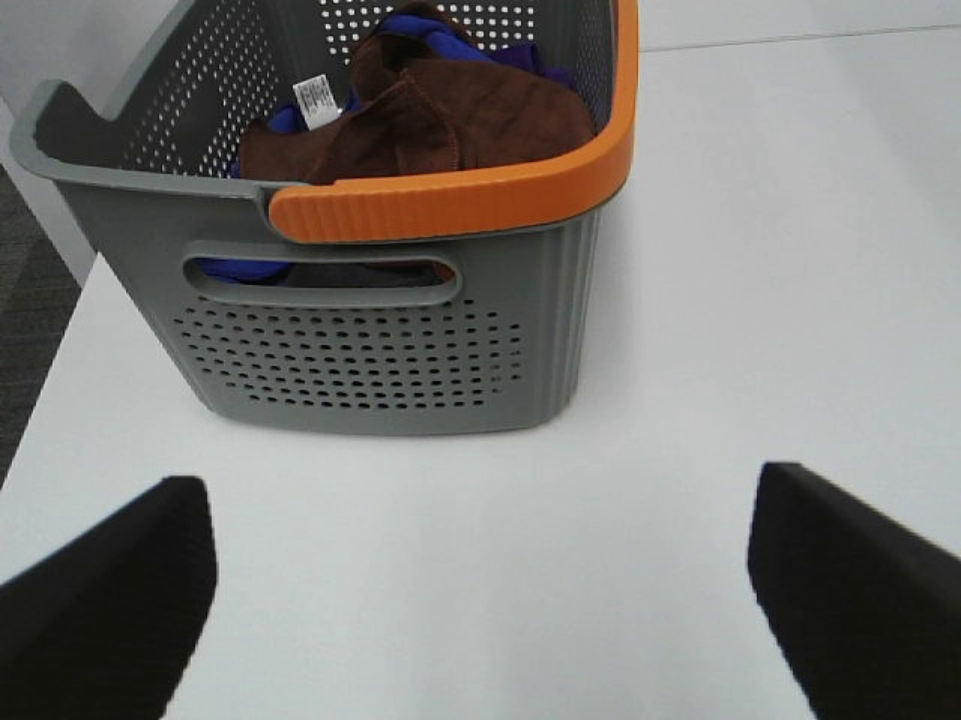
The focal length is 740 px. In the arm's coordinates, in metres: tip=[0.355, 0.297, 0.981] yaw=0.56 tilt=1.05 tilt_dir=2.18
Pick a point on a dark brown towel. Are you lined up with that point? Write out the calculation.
Dark brown towel: at (430, 113)
Going straight down, the gripper lands: below the image
Offset right in the image ≈ -0.037 m
Offset up in the image ≈ 0.337 m
Image right, in the arm's axes = (cos(yaw), sin(yaw)) = (cos(0.56), sin(0.56)) = (0.847, 0.531)
Image up, in the arm's axes = (-sin(yaw), cos(yaw)) = (-0.531, 0.847)
Move = offset right × image right + offset up × image up = -0.037 × (0.847, 0.531) + 0.337 × (-0.531, 0.847) = (-0.210, 0.266) m
New position = tip + move = (0.355, 0.297) + (-0.210, 0.266) = (0.145, 0.563) m
Length of the move = √((-0.210)² + 0.266²) = 0.339 m
Lined up (within 0.02 m)? 0.339 ≥ 0.02, so no
